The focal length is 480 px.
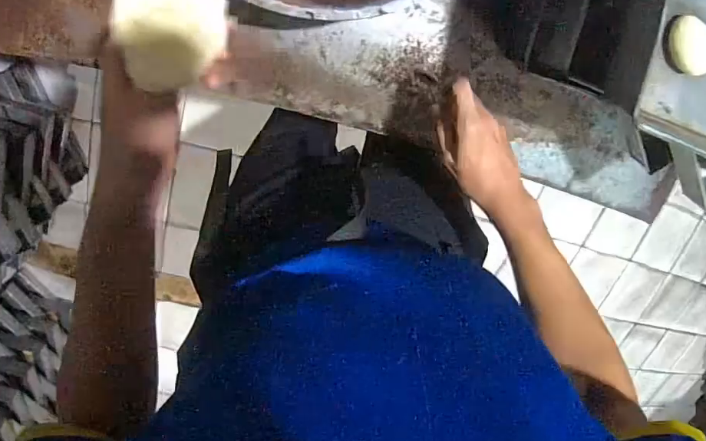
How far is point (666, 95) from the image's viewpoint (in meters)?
0.383

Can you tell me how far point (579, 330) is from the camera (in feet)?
1.352

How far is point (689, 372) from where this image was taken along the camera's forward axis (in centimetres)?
223.9

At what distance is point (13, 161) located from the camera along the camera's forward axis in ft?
3.159

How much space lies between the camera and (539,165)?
0.689m

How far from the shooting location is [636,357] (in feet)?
6.866

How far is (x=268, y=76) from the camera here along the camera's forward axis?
0.584 metres

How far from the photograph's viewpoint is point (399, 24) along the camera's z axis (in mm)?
570

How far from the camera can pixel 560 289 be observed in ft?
1.418

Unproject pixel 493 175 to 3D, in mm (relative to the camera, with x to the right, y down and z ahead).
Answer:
(143, -46, 472)
